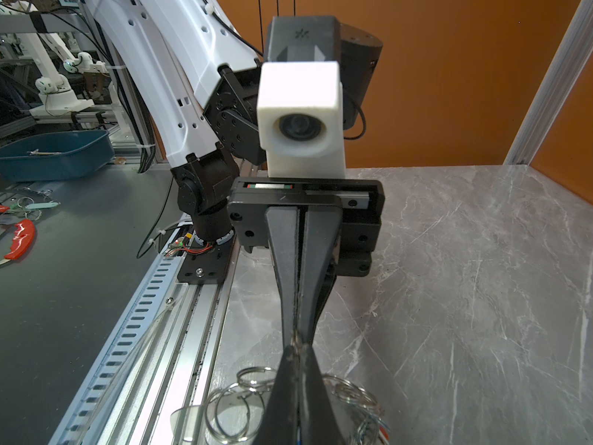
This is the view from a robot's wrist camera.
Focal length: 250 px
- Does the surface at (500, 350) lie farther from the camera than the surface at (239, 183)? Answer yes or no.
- yes
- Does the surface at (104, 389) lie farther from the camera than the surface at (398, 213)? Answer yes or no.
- no
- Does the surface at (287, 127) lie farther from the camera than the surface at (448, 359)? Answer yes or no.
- no
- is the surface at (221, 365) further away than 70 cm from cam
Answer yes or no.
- no
